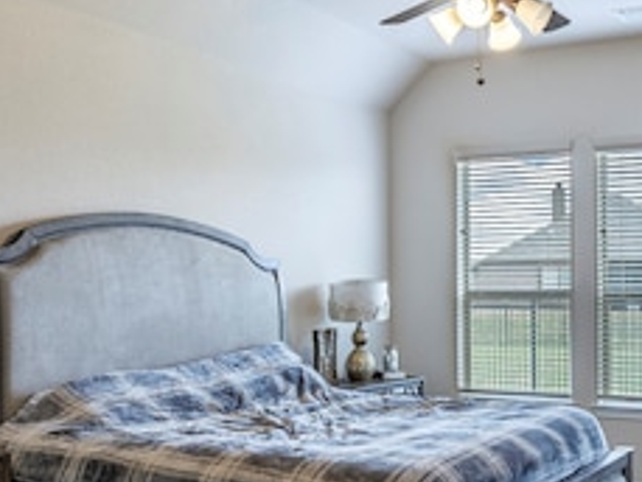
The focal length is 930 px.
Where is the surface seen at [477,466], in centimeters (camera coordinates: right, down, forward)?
(52, 75, 302)

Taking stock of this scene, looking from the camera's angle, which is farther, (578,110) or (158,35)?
(578,110)

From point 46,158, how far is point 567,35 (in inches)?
122

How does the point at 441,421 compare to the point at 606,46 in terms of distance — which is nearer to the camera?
the point at 441,421

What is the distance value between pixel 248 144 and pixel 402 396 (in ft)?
5.55

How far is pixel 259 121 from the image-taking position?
218 inches

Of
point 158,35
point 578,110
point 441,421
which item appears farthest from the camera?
point 578,110

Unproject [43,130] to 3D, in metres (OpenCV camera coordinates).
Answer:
(-1.22, -0.48, 4.36)

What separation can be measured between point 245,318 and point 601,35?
8.89ft

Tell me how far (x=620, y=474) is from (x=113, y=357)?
2368 millimetres

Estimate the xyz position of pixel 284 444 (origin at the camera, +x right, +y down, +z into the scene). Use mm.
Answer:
(-123, 737, 3367)

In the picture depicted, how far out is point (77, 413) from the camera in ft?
12.4

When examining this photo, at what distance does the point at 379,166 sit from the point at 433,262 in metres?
0.76

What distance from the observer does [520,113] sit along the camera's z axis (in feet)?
19.8

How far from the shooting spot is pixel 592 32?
5506 mm

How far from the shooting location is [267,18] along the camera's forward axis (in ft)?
16.9

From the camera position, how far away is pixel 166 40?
195 inches

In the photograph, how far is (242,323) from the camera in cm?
516

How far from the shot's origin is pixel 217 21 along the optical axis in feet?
16.4

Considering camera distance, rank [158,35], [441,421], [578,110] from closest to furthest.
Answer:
1. [441,421]
2. [158,35]
3. [578,110]

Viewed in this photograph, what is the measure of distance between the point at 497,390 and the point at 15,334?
3.29 metres

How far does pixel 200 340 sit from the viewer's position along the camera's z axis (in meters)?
4.87
